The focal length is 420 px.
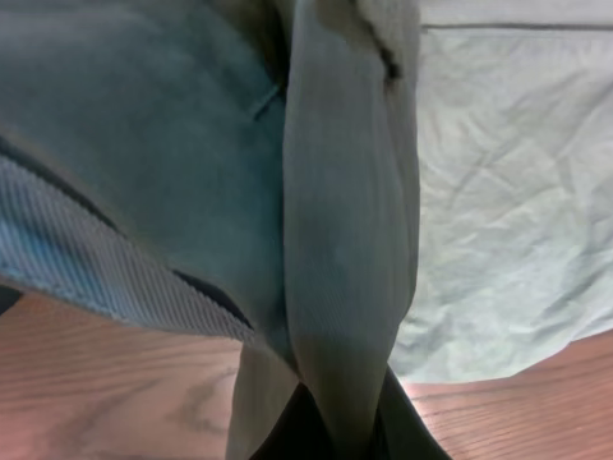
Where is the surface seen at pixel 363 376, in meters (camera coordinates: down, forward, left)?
(0.029, 0.081, -0.011)

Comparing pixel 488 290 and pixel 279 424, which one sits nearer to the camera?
pixel 279 424

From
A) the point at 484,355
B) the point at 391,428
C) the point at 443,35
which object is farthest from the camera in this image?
the point at 484,355

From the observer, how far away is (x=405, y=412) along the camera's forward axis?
0.065m

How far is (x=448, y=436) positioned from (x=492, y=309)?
0.378 ft

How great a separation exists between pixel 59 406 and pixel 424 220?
1.024ft

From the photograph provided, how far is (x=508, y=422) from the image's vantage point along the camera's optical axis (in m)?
0.342

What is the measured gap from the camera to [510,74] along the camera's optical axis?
0.313m

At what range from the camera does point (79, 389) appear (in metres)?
0.328

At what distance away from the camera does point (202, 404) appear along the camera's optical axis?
332 millimetres

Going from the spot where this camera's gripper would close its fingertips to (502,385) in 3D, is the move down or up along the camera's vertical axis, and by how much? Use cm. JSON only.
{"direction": "down", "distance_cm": 9.9}

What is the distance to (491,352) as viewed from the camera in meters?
0.336

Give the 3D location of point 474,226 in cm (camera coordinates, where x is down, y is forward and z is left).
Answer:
(-0.3, 32.5, -13.7)

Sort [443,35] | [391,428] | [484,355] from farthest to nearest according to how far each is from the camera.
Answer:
[484,355]
[443,35]
[391,428]

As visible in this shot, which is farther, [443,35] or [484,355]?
[484,355]

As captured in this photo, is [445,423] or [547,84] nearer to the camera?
[547,84]

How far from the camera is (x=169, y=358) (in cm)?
32.8

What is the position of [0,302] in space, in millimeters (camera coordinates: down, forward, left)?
(47, 290, 198)

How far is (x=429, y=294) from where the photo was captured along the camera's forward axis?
0.329 meters

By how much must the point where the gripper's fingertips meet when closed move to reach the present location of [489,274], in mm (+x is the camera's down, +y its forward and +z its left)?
(3, 234, -143)

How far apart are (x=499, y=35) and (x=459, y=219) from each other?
14.8cm

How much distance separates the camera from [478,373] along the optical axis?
33.7cm

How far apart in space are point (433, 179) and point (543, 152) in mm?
96

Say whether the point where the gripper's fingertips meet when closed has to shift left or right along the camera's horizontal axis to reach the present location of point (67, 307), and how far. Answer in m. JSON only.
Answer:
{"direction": "left", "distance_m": 0.183}

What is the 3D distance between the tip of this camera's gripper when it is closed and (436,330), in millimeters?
262

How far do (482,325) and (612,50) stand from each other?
0.250 metres

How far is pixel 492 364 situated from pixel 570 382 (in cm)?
7.7
